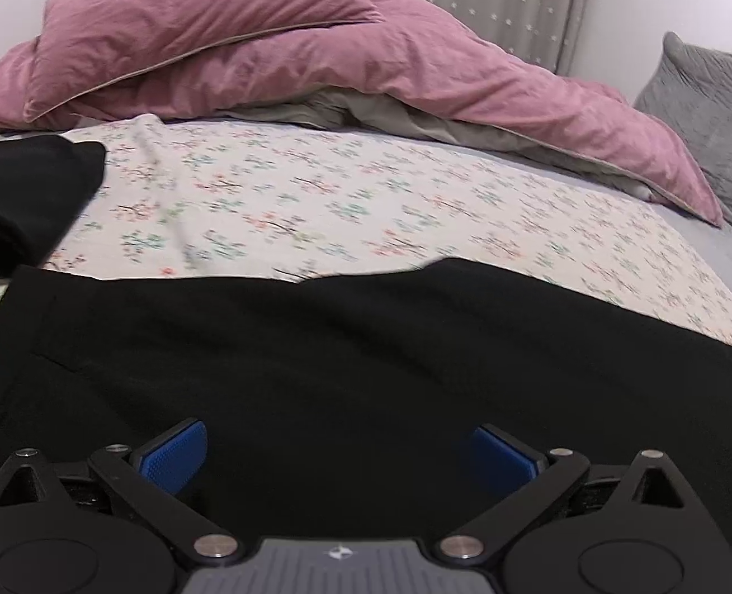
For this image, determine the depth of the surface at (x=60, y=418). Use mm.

156 millimeters

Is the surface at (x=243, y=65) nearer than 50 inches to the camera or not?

Yep

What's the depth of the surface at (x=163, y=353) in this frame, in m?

0.200 meters

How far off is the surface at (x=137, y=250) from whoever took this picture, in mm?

293 millimeters

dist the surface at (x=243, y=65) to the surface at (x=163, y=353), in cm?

55.7 centimeters

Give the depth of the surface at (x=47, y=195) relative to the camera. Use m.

0.284 meters

